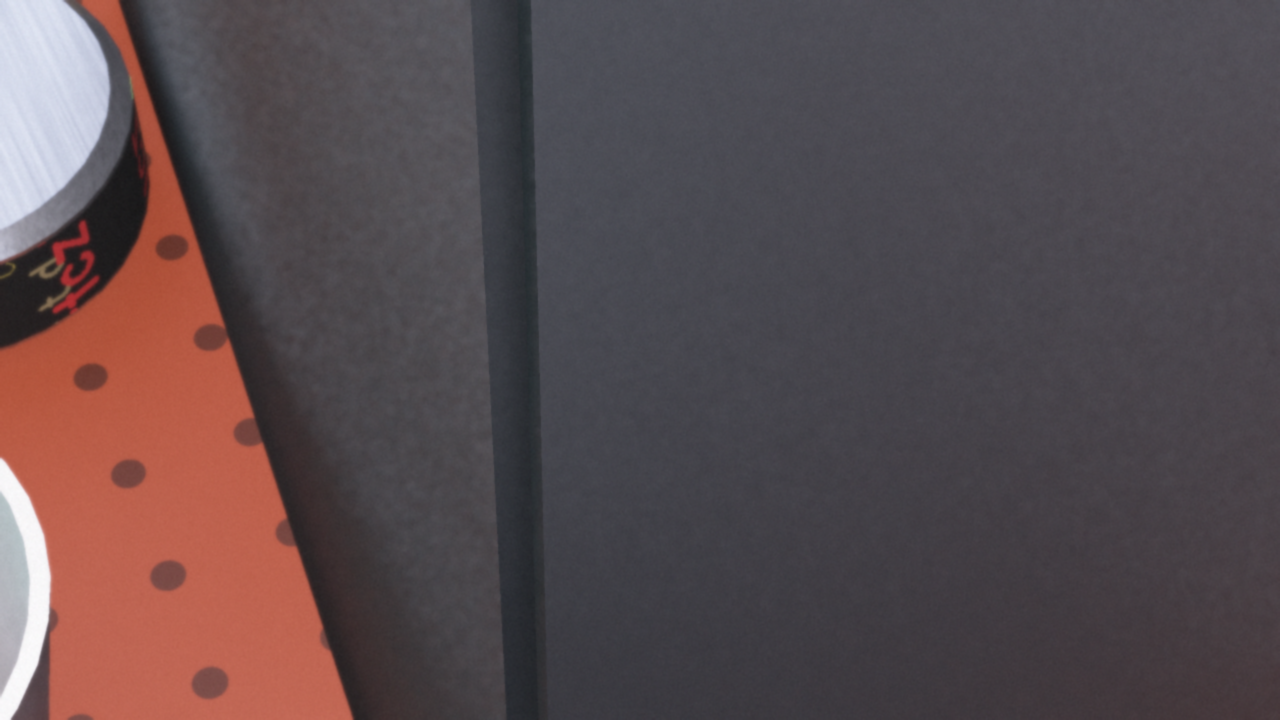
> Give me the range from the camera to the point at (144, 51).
55.9 cm
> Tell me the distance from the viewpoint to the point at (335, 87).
27.6 cm
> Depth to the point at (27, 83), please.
53.9 cm
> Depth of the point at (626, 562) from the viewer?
25.6 cm
